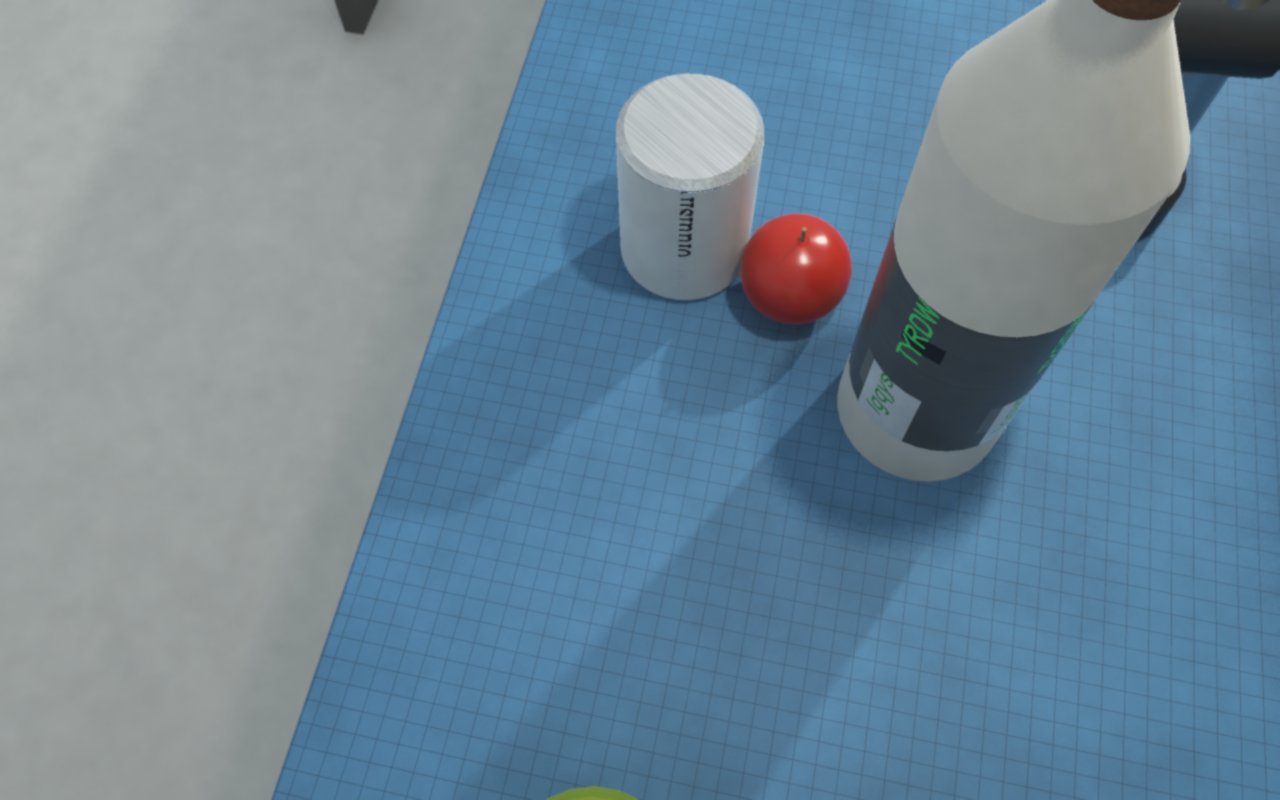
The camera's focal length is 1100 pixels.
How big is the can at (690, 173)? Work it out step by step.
True size ≈ 12.3 cm
Opposite edges: (690, 74), (690, 299)
Size in pixels = 299 − 74 = 225 px
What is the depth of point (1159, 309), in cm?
62.3
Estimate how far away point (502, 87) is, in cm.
192.4
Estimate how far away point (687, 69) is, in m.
0.704
